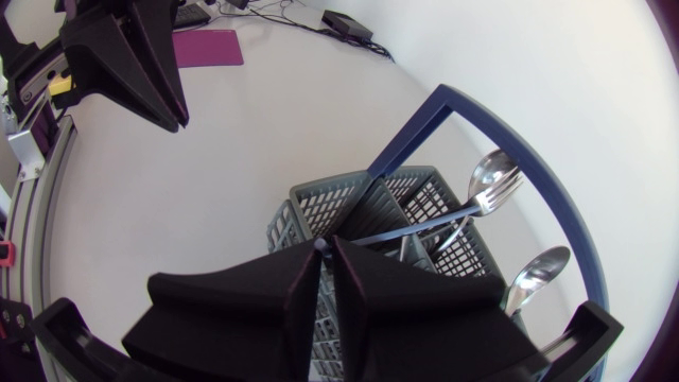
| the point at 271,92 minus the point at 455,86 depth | -20.6 centimetres. |
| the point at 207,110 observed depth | 33.3 centimetres. |
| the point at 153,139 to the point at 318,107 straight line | 28.8 centimetres. |
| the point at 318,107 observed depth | 43.0 centimetres. |
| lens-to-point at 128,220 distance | 19.2 centimetres. |
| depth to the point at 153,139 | 26.5 centimetres. |
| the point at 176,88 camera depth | 9.2 centimetres. |
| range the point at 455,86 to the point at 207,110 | 66.1 centimetres. |
